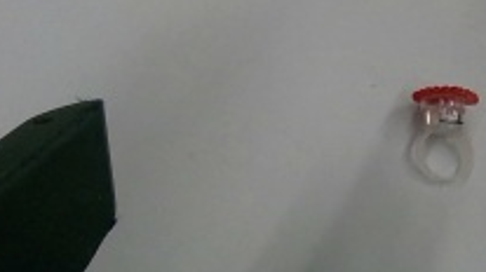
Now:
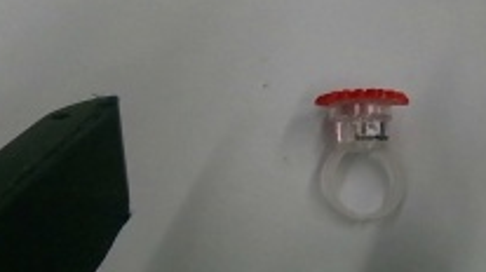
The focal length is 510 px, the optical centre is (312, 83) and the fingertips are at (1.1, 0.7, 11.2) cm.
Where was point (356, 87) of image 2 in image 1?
[443, 84]
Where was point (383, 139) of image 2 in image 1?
[460, 124]
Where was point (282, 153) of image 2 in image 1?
[384, 132]
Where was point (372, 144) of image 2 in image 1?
[451, 126]
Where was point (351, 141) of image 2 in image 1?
[436, 124]
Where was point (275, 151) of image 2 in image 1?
[379, 130]
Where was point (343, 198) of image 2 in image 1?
[429, 164]
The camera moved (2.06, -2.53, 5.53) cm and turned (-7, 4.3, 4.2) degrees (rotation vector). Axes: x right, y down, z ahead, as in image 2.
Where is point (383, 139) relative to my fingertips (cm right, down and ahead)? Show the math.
Match in image 1: (460, 124)
Lens distortion: small
Without the rotation = (460, 124) rotated by (7, -4.3, -4.2) degrees = (419, 52)
Disparity in y = 52 - 139 = -87 px
Pixels from centre = 52 - 83 = -31 px
Depth = (focal length × move down - pixels from centre × move ahead) / disparity = (510 × (-2.53) - (-31) × 5.53) / (-87) = (-1290.3 - (-171.43)) / (-87) = -1118.87 / (-87) = 12.9 cm
Right of the camera = (x - centre x) × depth / focal length = (383 - 312) × 12.9 / 510 = 1.8 cm
Down from the camera = (y - centre y) × depth / focal length = (139 - 83) × 12.9 / 510 = 1.4 cm
From the fingertips = (right, down, depth) - fingertips = (1.8, 1.4, 12.9) - (1.1, 0.7, 11.2) = (0.7, 0.7, 1.7) cm
Between the fingers? maybe
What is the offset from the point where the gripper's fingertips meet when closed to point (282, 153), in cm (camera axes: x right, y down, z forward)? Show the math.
Match in image 1: (384, 132)
Lens distortion: small
Without the rotation = (384, 132) rotated by (7, -4.3, -4.2) degrees = (346, 65)
Disparity in y = 65 - 153 = -88 px
Pixels from centre = 65 - 83 = -18 px
Depth = (focal length × move down - pixels from centre × move ahead) / disparity = (510 × (-2.53) - (-18) × 5.53) / (-88) = (-1290.3 - (-99.54)) / (-88) = -1190.76 / (-88) = 13.5 cm
Right of the camera = (x - centre x) × depth / focal length = (282 - 312) × 13.5 / 510 = -0.8 cm
Down from the camera = (y - centre y) × depth / focal length = (153 - 83) × 13.5 / 510 = 1.9 cm
From the fingertips = (right, down, depth) - fingertips = (-0.8, 1.9, 13.5) - (1.1, 0.7, 11.2) = (-1.9, 1.2, 2.3) cm
Between the fingers? no
